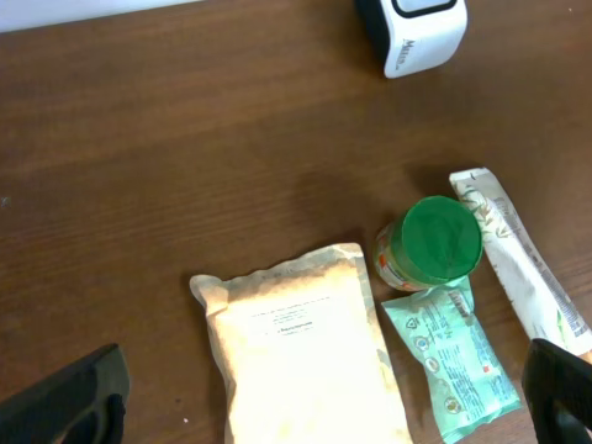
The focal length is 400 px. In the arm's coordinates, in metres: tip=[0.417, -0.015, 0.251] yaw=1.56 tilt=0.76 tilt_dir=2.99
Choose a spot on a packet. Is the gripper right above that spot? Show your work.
Packet: at (295, 332)
Spot straight below the gripper: (285, 350)
Gap right in the image ≈ 0.007 m
Gap up in the image ≈ 0.014 m
Image right, in the arm's axes = (cos(yaw), sin(yaw)) = (cos(1.56), sin(1.56)) = (0.011, 1.000)
Image up, in the arm's axes = (-sin(yaw), cos(yaw)) = (-1.000, 0.011)
Move = gap right × image right + gap up × image up = 0.007 × (0.011, 1.000) + 0.014 × (-1.000, 0.011) = (-0.014, 0.007) m
New position = tip + move = (0.417, -0.015) + (-0.014, 0.007) = (0.403, -0.008) m
Length of the move = √((-0.014)² + 0.007²) = 0.016 m
Lined up (within 0.02 m)? 0.016 < 0.02, so yes
